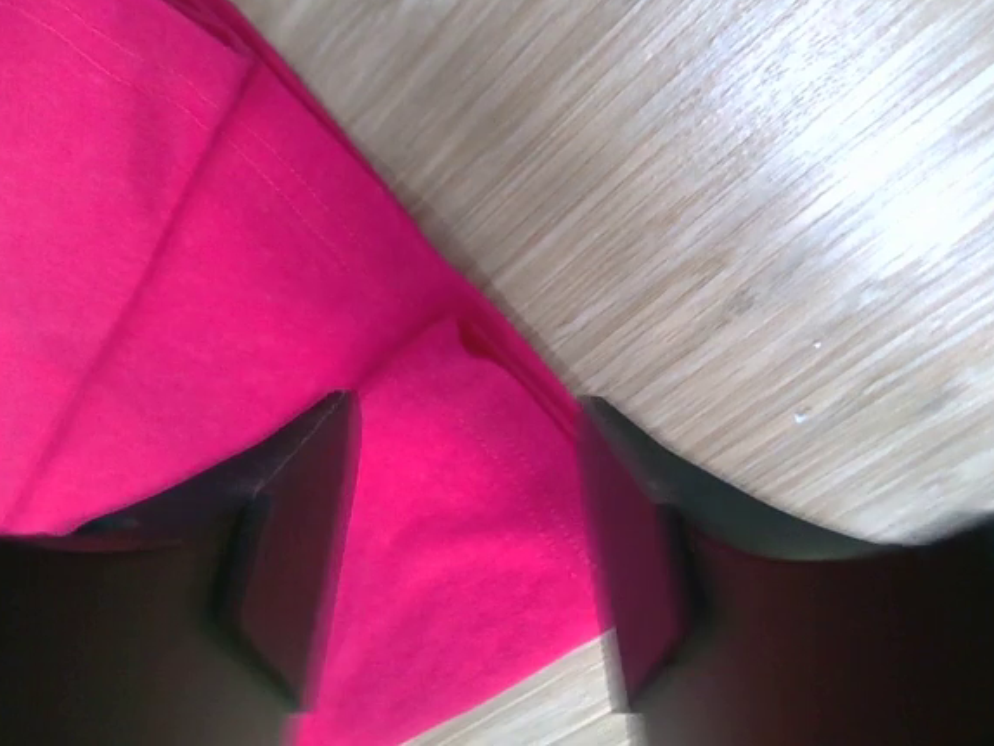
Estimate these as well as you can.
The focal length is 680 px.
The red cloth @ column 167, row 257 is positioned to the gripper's left.
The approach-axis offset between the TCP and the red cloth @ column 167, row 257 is 2.0 in.
